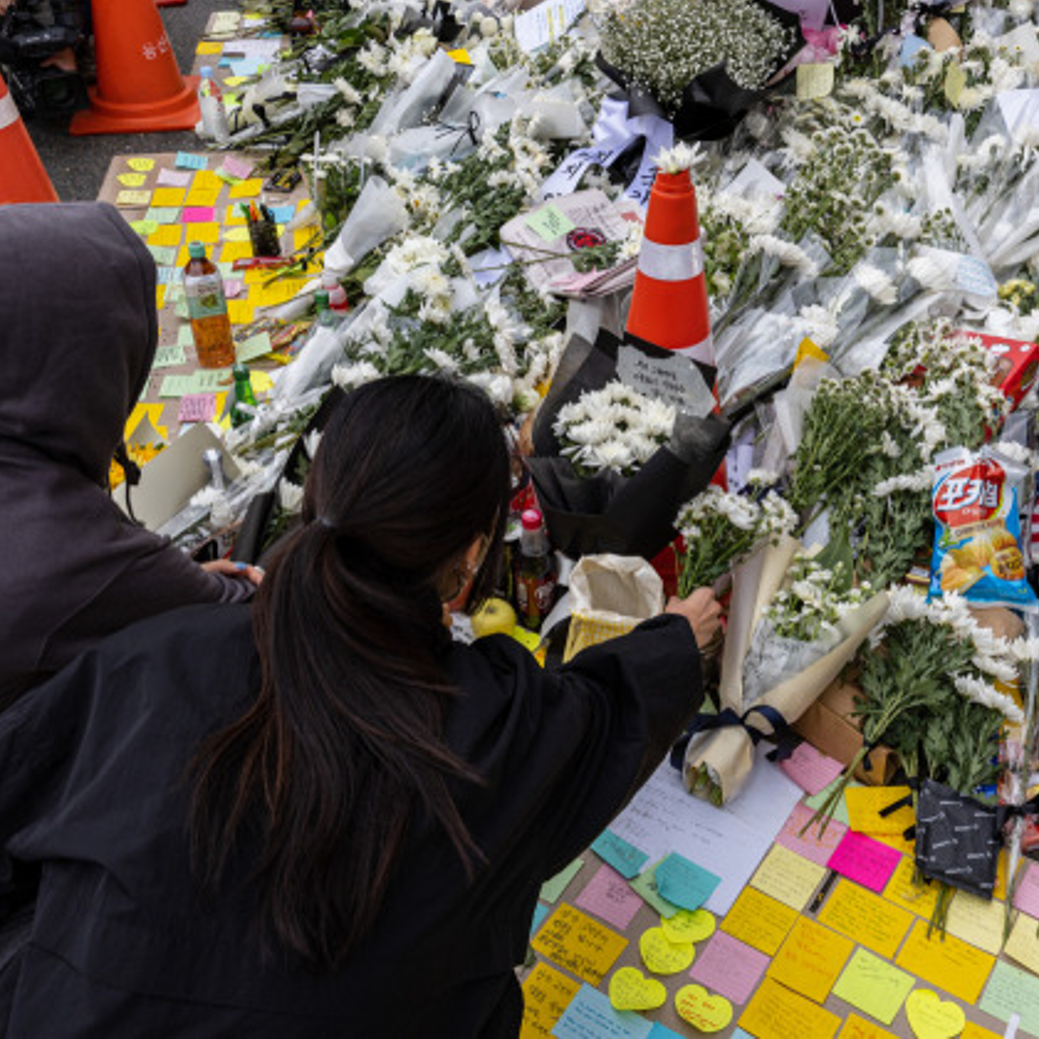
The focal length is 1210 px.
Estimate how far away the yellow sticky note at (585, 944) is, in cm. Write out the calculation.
Edges: (541, 923), (613, 966)
Actual span ≈ 14.7 cm
Apparent span = √((613 − 541)² + (966 − 923)²) = 84 px
Distance = focal length × actual span ÷ apparent span = 1210 × 14.7 ÷ 84 = 211.8 cm
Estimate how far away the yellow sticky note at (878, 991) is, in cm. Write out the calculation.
Edges: (843, 968), (903, 1004)
Actual span ≈ 11.9 cm
Apparent span = √((903 − 843)² + (1004 − 968)²) = 70 px
Distance = focal length × actual span ÷ apparent span = 1210 × 11.9 ÷ 70 = 205.7 cm
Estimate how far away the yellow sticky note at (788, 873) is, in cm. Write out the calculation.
Edges: (761, 861), (818, 891)
Actual span ≈ 11.8 cm
Apparent span = √((818 − 761)² + (891 − 861)²) = 64 px
Distance = focal length × actual span ÷ apparent span = 1210 × 11.8 ÷ 64 = 223.1 cm
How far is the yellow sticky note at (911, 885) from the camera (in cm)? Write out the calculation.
Edges: (886, 883), (934, 908)
Actual span ≈ 9.8 cm
Apparent span = √((934 − 886)² + (908 − 883)²) = 54 px
Distance = focal length × actual span ÷ apparent span = 1210 × 9.8 ÷ 54 = 219.6 cm
